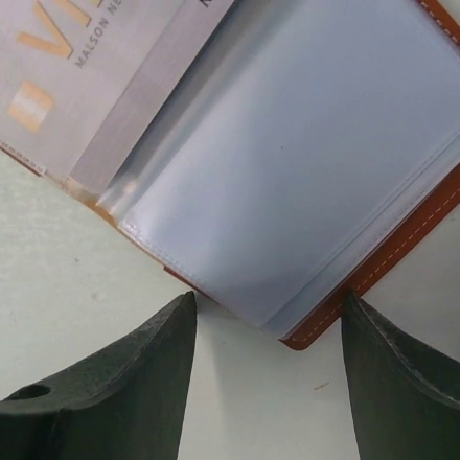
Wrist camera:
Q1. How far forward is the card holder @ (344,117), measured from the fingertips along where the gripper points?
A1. Along the tool axis, the card holder @ (344,117) sits beyond the tool tip by 0.021 m.

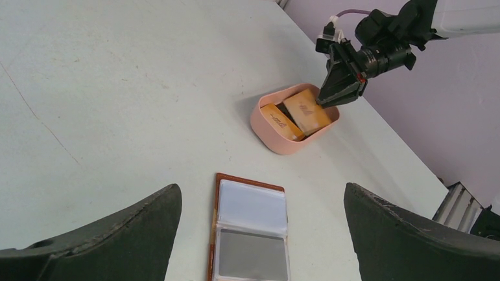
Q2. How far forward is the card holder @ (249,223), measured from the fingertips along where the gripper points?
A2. Along the tool axis, the card holder @ (249,223) sits beyond the tool tip by 0.076 m.

